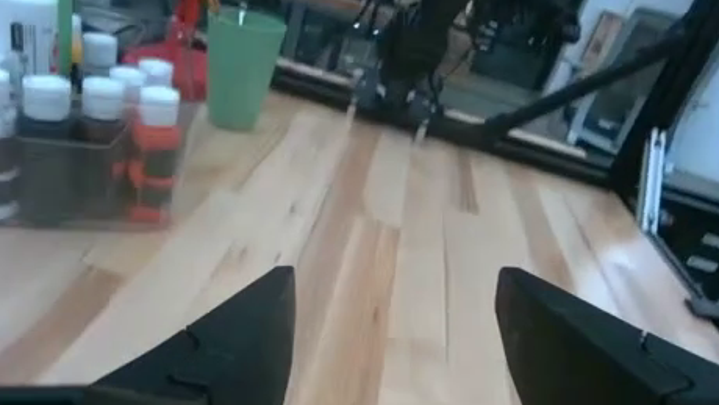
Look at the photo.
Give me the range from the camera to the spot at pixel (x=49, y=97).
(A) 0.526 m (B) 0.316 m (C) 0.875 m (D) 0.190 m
B
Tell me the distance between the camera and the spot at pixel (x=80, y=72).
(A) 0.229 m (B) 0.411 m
B
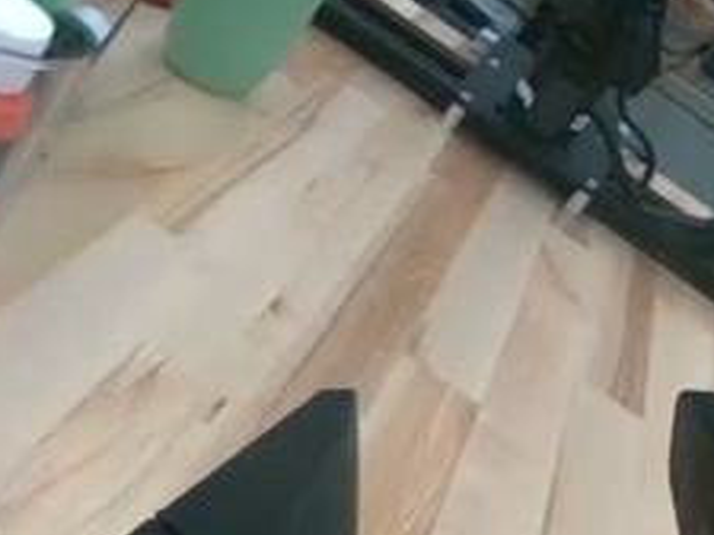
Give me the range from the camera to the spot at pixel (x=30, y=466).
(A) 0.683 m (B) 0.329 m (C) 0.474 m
B
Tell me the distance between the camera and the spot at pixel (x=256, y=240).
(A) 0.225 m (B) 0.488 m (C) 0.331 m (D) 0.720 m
B
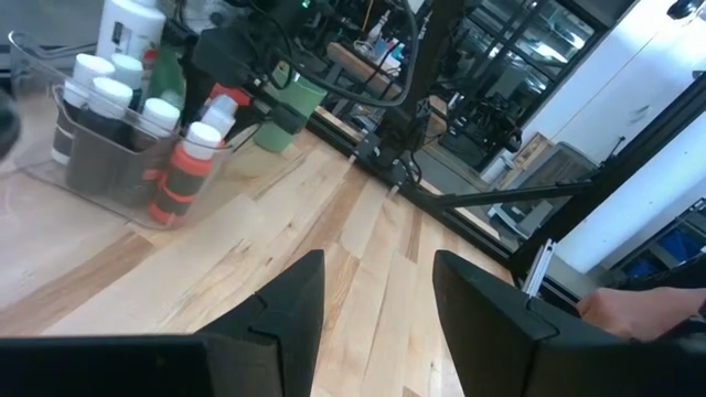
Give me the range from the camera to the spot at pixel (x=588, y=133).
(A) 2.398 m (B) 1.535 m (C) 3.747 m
C
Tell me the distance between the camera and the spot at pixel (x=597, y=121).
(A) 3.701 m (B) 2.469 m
A
